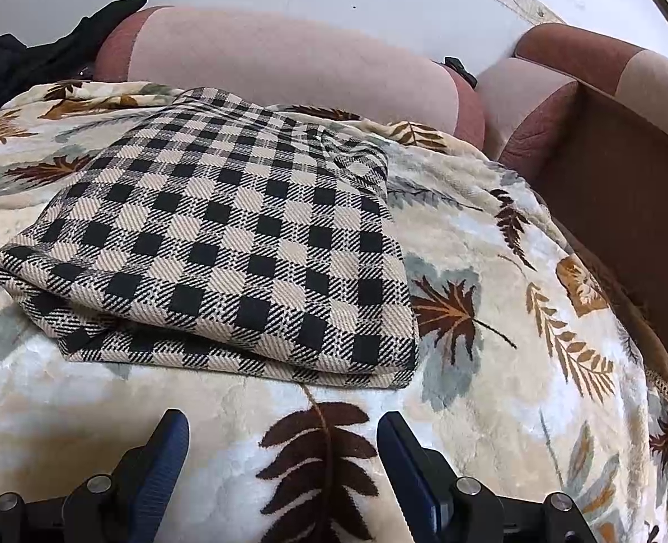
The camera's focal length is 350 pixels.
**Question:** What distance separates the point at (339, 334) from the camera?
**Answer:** Approx. 14.9 centimetres

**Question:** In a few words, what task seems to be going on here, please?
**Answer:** Folding a piece of fabric

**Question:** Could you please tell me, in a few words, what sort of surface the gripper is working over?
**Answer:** A blanket-covered bed or sofa

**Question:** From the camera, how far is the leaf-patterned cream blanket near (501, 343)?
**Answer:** Approx. 23.4 centimetres

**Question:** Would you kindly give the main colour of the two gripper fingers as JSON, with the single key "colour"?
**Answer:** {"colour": "black"}

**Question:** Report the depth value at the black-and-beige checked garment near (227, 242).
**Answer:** Approx. 15.6 centimetres

